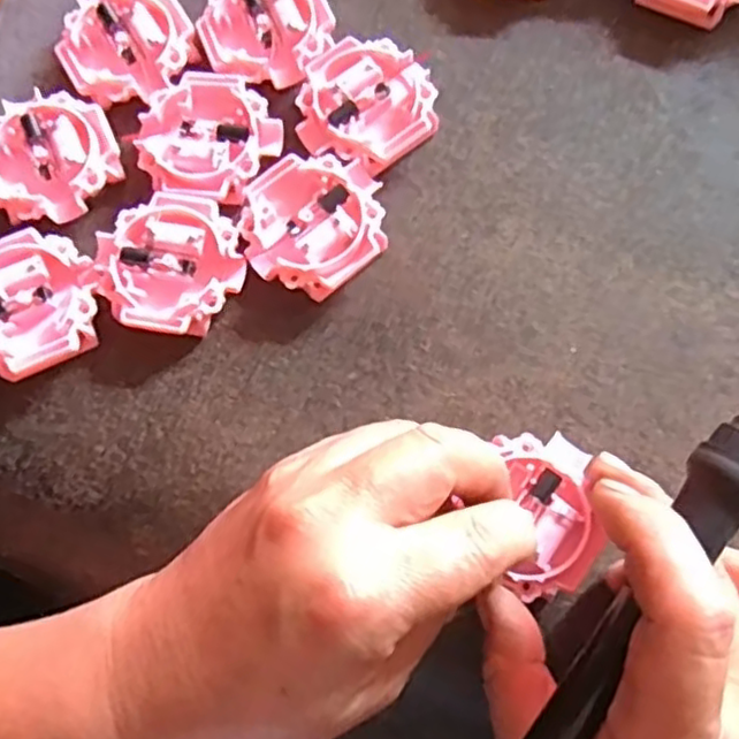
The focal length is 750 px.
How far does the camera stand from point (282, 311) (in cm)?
28.5

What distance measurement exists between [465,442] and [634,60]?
7.33 inches

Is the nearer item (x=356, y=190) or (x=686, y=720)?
(x=686, y=720)

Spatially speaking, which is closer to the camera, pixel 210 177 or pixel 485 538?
pixel 485 538

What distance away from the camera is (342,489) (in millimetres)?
207

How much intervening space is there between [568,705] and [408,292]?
0.490 feet

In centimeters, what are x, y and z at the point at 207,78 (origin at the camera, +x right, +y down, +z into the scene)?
(-6.4, -11.6, 29.6)

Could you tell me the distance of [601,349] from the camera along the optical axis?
0.276 metres

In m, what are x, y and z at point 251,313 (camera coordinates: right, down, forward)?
(-0.045, -0.022, 0.286)

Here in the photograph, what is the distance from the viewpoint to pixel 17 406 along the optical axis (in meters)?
0.280

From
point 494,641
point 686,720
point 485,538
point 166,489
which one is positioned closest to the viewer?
point 686,720

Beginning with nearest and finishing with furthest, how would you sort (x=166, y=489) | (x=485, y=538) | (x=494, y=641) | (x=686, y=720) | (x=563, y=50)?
(x=686, y=720)
(x=485, y=538)
(x=494, y=641)
(x=166, y=489)
(x=563, y=50)

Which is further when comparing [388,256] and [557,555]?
[388,256]

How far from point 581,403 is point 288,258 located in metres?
0.120

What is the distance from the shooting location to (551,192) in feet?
0.952

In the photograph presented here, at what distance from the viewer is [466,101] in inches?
11.81

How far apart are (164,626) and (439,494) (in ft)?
0.284

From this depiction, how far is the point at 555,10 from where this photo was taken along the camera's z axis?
0.310 metres

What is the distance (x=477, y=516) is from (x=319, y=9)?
8.40 inches

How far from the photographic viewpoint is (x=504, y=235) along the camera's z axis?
0.288 metres

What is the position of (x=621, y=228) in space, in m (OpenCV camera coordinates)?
(0.098, -0.055, 0.286)

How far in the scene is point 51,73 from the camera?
311 millimetres

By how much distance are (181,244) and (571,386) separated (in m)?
0.154
